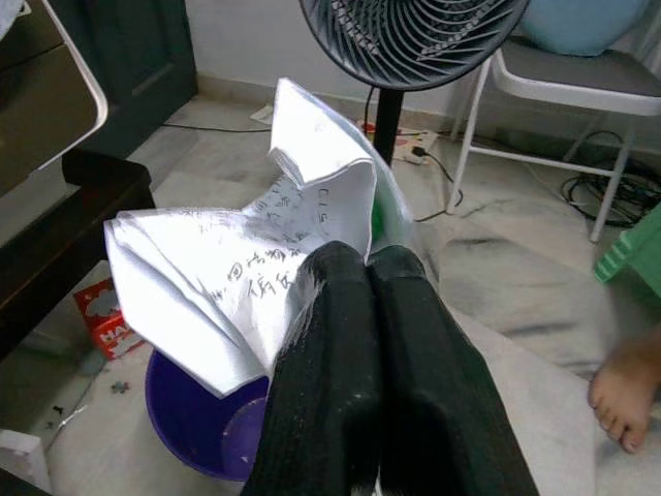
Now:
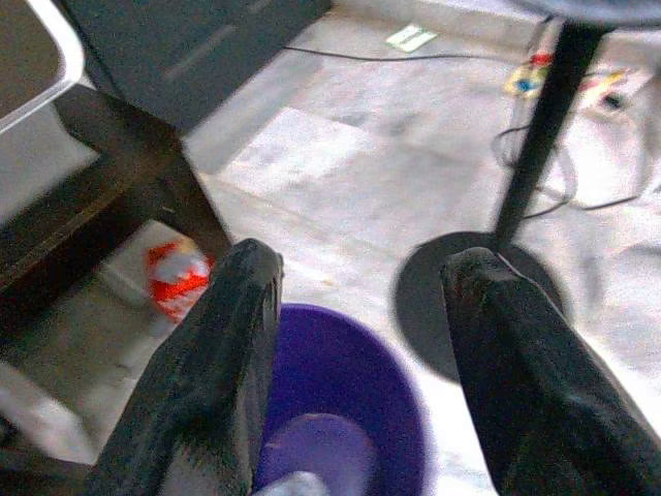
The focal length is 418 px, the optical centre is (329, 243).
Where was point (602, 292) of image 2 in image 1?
[441, 271]
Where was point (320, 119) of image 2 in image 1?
[207, 178]
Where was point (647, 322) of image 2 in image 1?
[468, 286]
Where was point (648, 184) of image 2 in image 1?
[451, 201]
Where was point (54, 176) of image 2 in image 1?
[55, 202]
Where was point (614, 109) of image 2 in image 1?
[420, 156]
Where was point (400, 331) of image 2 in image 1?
hidden
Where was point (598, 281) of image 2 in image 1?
[437, 265]
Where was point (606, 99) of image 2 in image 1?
[413, 151]
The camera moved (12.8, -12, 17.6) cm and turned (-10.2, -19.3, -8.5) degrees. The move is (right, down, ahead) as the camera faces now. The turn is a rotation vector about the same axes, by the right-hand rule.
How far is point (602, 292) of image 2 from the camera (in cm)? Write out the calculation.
In image 1: (441, 271)
Lens distortion: small
Without the rotation = (441, 271) rotated by (10.2, 19.3, 8.5) degrees = (613, 225)
Disparity in y = 225 - 292 = -67 px
Pixels from centre = 225 - 243 = -18 px
Depth = (focal length * move down - pixels from centre * move ahead) / disparity = (418 * (-12) - (-18) * 17.6) / (-67) = (-5016 - (-316.8)) / (-67) = -4699.2 / (-67) = 70.1 cm
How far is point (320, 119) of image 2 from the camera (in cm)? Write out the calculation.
In image 1: (207, 178)
Lens distortion: small
Without the rotation = (207, 178) rotated by (10.2, 19.3, 8.5) degrees = (365, 95)
Disparity in x = 365 - 320 = 45 px
Pixels from centre = 365 - 329 = 36 px
Depth = (focal length * move right - pixels from centre * move ahead) / disparity = (418 * 12.8 - 36 * 17.6) / 45 = (5350.4 - 633.6) / 45 = 4716.8 / 45 = 104.8 cm
